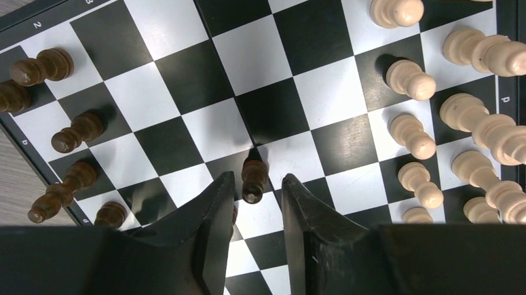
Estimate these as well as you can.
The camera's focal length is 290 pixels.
does the checkered board near (x=232, y=65) fall within 100 mm of gripper tips
(yes/no)
Answer:
Yes.
Is 300 mm more than the distance from the fingertips to the dark pawn near (x=50, y=66)? (yes/no)
Answer:
Yes.
